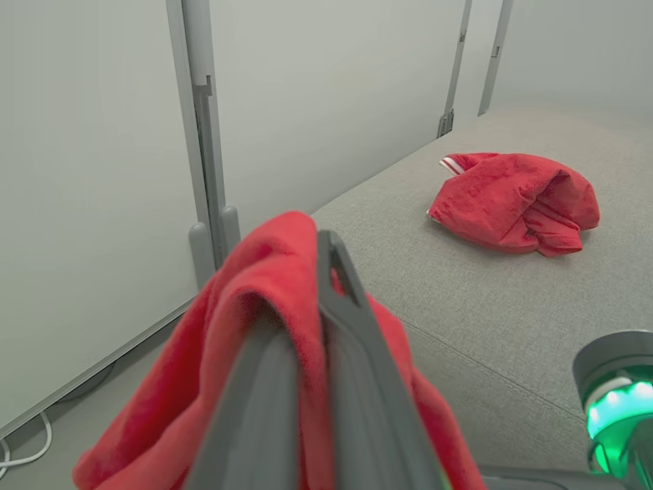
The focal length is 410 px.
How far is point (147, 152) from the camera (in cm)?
63.5
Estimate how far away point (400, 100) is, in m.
1.21
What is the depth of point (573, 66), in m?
1.22
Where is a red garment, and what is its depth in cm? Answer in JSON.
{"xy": [514, 204], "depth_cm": 44.3}
